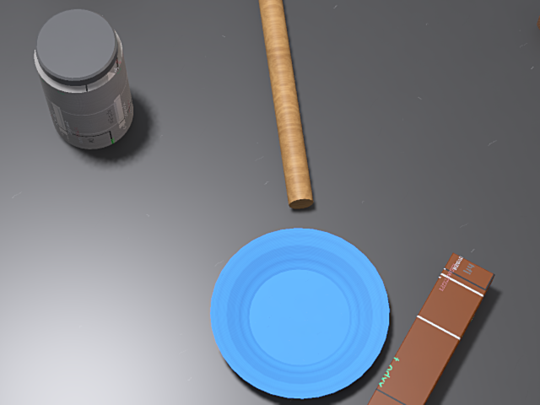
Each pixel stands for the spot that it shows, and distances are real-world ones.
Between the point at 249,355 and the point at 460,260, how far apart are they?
0.223m

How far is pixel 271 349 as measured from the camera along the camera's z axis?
4.617 feet

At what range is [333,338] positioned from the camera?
141.2 cm

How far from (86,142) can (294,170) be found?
211 millimetres

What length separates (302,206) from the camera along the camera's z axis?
146.2 cm

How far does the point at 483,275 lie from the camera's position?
55.32 inches

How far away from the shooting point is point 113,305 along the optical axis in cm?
142.8

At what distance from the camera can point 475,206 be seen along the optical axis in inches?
57.88

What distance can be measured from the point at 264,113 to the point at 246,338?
9.66 inches

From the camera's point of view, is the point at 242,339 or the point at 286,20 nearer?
the point at 242,339

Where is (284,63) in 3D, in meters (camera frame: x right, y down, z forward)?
(0.015, -0.142, 1.504)

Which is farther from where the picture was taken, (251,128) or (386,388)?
(251,128)

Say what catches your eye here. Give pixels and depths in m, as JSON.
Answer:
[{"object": "jar", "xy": [83, 78], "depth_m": 1.356}]

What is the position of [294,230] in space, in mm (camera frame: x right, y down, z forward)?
(24, 28, 1437)

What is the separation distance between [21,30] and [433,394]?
0.574 meters

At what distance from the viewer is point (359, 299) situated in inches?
55.97

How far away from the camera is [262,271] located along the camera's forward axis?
143.4 cm
